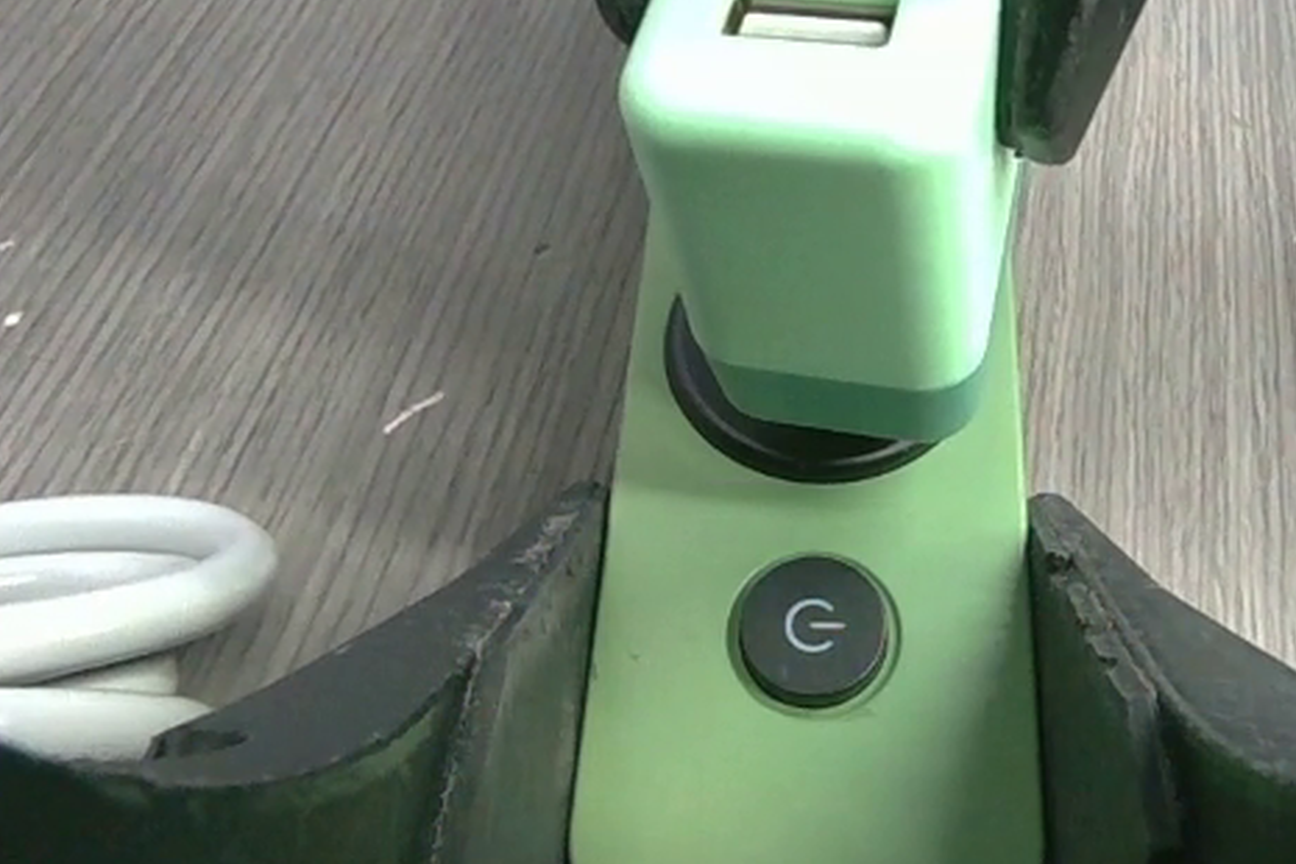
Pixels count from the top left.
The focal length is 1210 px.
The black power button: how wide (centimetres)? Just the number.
1.5
